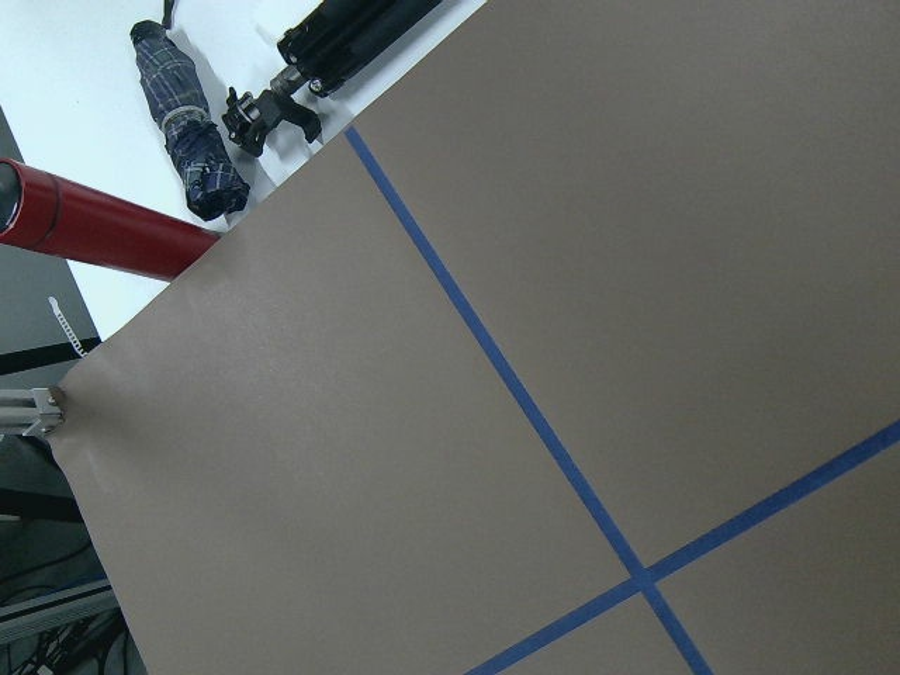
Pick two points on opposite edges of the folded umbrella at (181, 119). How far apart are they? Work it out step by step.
Actual size ≈ 5.4 cm
Endpoints: (159, 128), (209, 109)
Size in the image = √((209 − 159)² + (128 − 109)²) = 53 px
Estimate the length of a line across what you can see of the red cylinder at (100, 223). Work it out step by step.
Actual size ≈ 6.2 cm
Endpoints: (86, 264), (110, 196)
Size in the image = √((110 − 86)² + (264 − 196)²) = 72 px
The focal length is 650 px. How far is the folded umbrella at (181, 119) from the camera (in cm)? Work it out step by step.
Depth = focal length × actual size / size in the image = 650 × 5.4 / 53 = 66.2 cm
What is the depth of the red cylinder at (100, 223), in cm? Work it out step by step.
Depth = focal length × actual size / size in the image = 650 × 6.2 / 72 = 56.0 cm
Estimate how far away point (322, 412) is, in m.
0.517
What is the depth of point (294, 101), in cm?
62.9
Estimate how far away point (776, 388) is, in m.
0.401
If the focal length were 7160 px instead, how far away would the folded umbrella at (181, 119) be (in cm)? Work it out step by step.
Depth = focal length × actual size / size in the image = 7160 × 5.4 / 53 = 729.5 cm
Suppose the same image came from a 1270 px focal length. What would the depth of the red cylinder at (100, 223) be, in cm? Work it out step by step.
Depth = focal length × actual size / size in the image = 1270 × 6.2 / 72 = 109.4 cm
